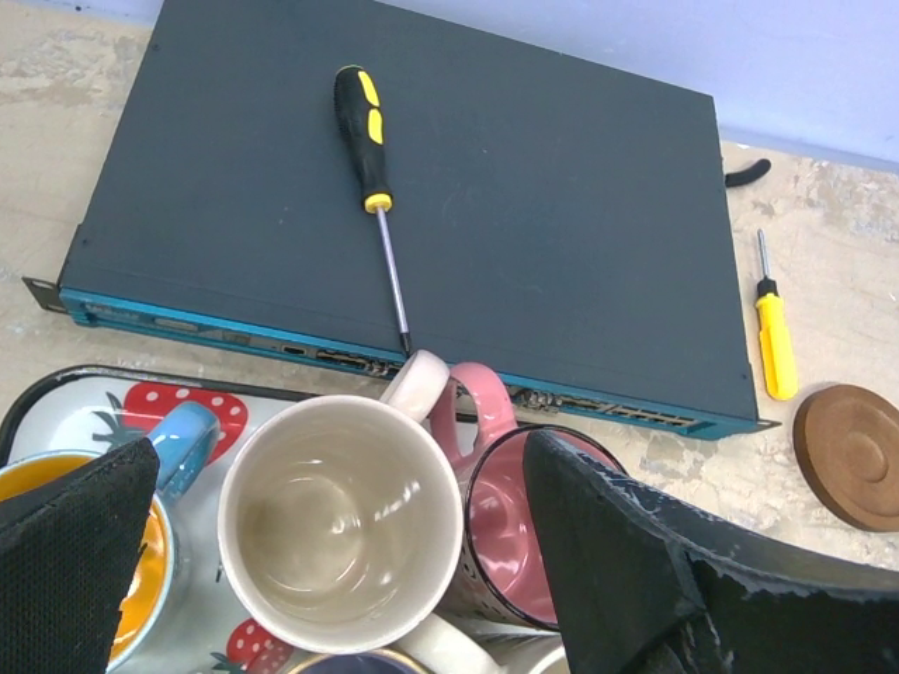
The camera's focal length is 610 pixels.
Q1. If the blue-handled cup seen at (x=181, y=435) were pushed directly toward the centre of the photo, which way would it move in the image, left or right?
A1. Right.

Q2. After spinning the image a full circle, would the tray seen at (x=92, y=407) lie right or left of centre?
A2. Left.

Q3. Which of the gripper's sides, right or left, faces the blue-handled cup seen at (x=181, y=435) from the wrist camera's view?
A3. Left.

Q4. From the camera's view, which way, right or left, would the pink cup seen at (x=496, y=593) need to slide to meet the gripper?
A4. Left.

